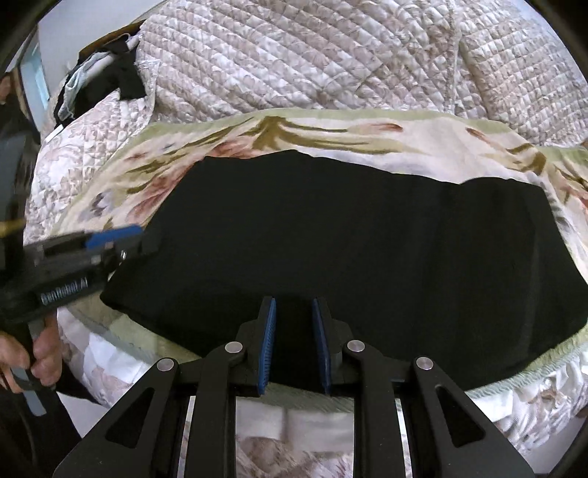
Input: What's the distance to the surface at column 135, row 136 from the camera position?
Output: 17 inches
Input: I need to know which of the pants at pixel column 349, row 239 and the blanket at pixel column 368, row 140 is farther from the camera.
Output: the blanket
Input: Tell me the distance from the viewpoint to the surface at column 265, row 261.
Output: 6 inches
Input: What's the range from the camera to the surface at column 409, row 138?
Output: 11 inches
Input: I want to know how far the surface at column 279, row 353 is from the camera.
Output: 5 inches
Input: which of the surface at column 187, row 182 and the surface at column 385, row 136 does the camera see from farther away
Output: the surface at column 385, row 136
